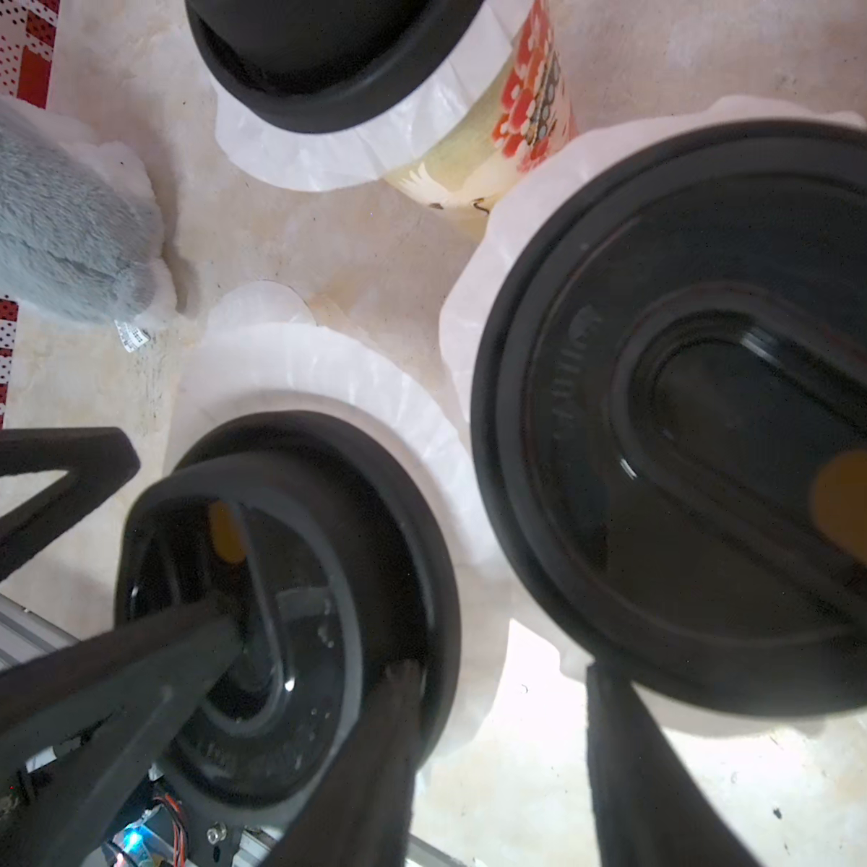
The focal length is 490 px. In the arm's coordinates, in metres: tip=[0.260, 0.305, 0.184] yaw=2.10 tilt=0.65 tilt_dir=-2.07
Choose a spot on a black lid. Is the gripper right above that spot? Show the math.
Black lid: pixel (780, 404)
Spot straight below the gripper: (513, 689)
Error right in the picture: about 0.047 m
Error up in the picture: about 0.051 m
Picture right, in the arm's axes = (cos(yaw), sin(yaw)) = (cos(2.10), sin(2.10)) = (-0.505, 0.863)
Picture up, in the arm's axes = (-sin(yaw), cos(yaw)) = (-0.863, -0.505)
Move = error right * picture right + error up * picture up = 0.047 * (-0.505, 0.863) + 0.051 * (-0.863, -0.505) = (-0.068, 0.015) m
Goal = tip + move = (0.260, 0.305) + (-0.068, 0.015) = (0.192, 0.320) m
Length of the move = sqrt((-0.068)^2 + 0.015^2) = 0.070 m
Lined up (within 0.02 m)? 0.070 >= 0.02, so no
